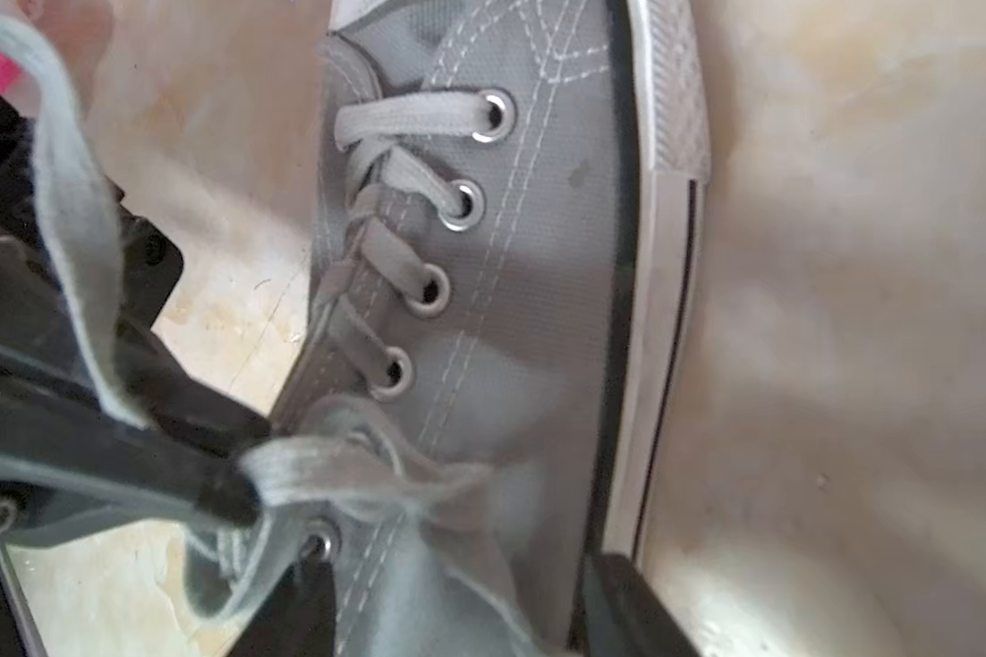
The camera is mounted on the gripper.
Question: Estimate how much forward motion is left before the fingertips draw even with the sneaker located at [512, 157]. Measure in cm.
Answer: 4.6 cm

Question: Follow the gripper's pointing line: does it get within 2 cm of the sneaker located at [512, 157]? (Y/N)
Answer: N

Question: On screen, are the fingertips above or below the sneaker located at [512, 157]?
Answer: below

